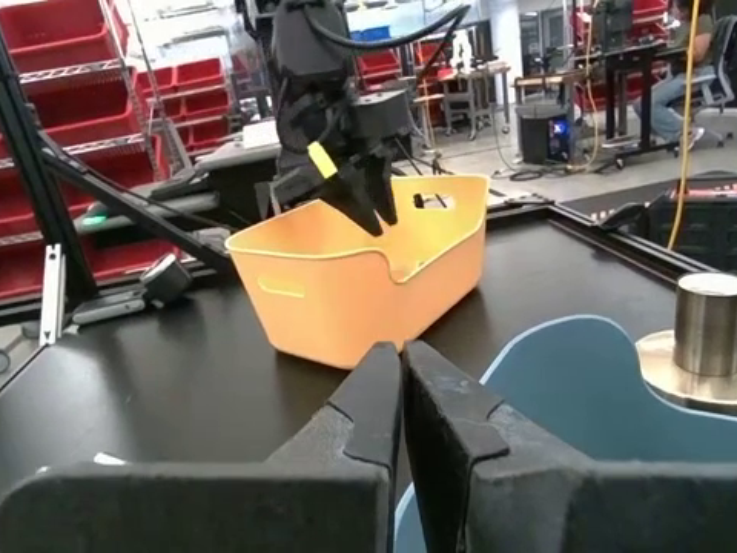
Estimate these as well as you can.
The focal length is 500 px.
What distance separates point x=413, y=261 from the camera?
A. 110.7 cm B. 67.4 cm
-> B
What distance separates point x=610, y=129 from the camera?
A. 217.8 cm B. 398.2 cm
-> B
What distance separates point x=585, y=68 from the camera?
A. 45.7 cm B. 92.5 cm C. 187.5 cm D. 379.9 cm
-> D
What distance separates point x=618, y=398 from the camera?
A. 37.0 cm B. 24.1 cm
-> B
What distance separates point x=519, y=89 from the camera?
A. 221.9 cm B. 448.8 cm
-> B
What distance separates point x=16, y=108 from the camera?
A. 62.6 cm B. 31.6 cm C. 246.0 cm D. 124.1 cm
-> A
